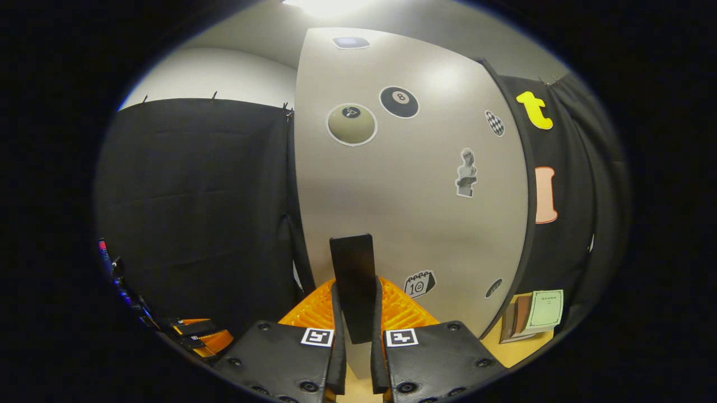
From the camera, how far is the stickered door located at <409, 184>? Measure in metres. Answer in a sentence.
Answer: Measured from the camera, the stickered door located at <409, 184> is 0.149 metres away.
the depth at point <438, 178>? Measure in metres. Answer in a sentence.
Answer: From the viewpoint of this photo, point <438, 178> is 0.154 metres away.
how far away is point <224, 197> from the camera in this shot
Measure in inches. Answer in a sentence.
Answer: Point <224, 197> appears at a camera distance of 16.0 inches.
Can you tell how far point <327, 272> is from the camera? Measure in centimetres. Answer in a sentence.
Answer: The camera is separated from point <327, 272> by 13.4 centimetres.
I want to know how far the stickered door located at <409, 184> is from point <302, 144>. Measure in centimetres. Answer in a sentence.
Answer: The real-world distance between the stickered door located at <409, 184> and point <302, 144> is approximately 9.9 centimetres.
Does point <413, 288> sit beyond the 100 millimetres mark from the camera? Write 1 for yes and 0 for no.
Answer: 1
